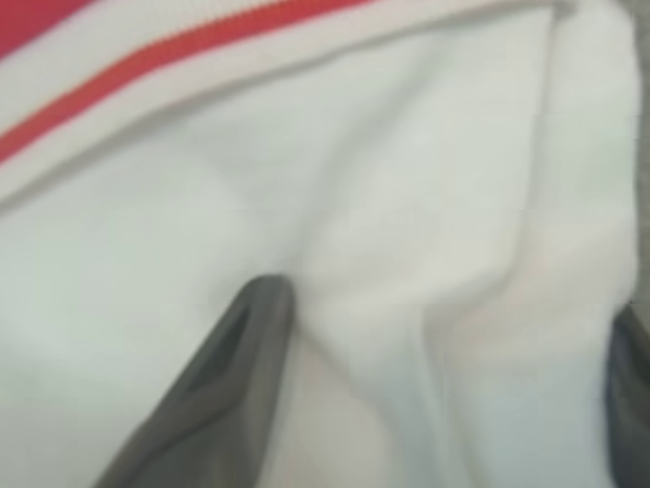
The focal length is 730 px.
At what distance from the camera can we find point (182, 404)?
0.084m

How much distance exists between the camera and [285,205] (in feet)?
0.338

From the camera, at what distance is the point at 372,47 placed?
97 mm

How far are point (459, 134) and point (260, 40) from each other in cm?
2.9

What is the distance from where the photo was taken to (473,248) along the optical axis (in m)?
0.094

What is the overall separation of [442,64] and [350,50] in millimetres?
12

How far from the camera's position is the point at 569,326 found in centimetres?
9.1

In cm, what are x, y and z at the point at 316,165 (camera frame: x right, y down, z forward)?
(-0.1, -1.1, 10.1)

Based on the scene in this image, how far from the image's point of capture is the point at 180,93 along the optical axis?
10.2 cm

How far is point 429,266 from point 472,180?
0.042 ft

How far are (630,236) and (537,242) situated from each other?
0.041ft

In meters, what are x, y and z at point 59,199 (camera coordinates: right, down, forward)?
(-0.038, -0.006, 0.113)

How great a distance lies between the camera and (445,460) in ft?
0.308

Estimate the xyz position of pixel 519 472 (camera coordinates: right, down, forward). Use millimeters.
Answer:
(25, 30, 91)

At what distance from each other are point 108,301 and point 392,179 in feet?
0.148

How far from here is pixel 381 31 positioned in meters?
0.095

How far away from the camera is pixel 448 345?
0.313 feet
